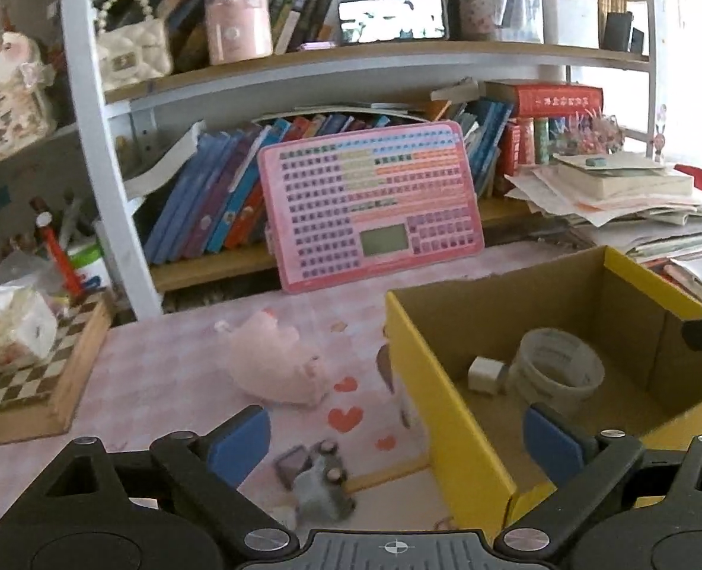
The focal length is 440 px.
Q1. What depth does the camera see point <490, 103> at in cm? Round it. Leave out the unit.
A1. 72

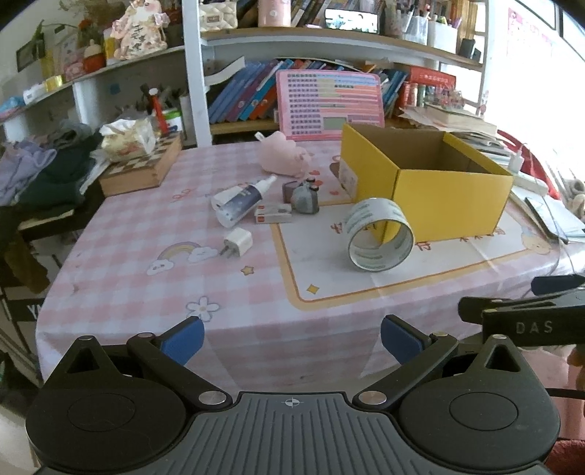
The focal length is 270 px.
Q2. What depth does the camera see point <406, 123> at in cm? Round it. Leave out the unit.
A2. 81

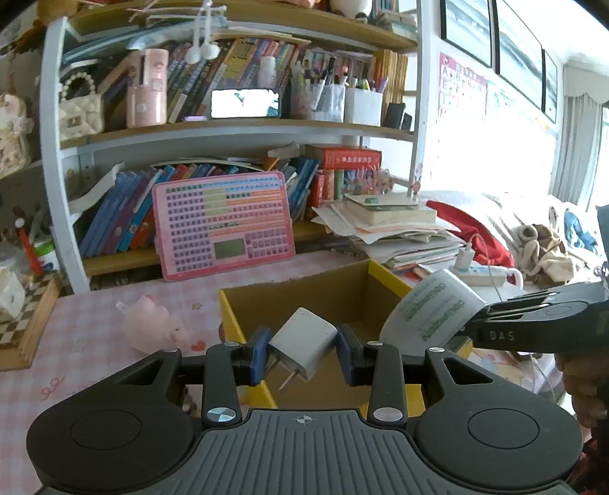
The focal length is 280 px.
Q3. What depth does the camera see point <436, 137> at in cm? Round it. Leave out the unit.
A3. 119

